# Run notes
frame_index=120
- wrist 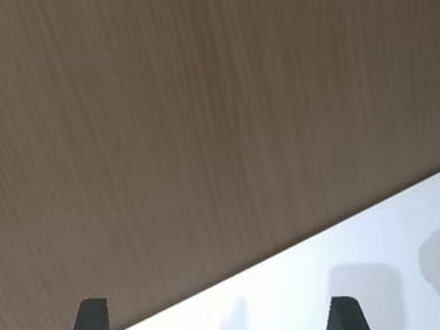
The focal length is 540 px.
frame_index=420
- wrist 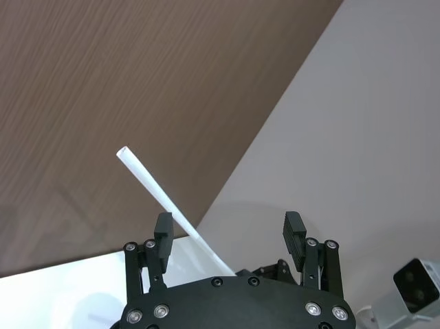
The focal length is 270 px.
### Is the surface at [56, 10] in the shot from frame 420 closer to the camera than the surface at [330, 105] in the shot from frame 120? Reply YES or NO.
YES

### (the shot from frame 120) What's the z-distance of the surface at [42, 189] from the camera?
37.2 cm

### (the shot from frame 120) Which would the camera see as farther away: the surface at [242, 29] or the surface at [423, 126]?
The surface at [423, 126]

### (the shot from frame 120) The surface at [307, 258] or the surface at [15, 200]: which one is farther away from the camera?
The surface at [307, 258]

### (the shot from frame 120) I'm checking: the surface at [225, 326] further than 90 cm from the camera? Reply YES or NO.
NO

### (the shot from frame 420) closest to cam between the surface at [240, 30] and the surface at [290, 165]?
The surface at [240, 30]

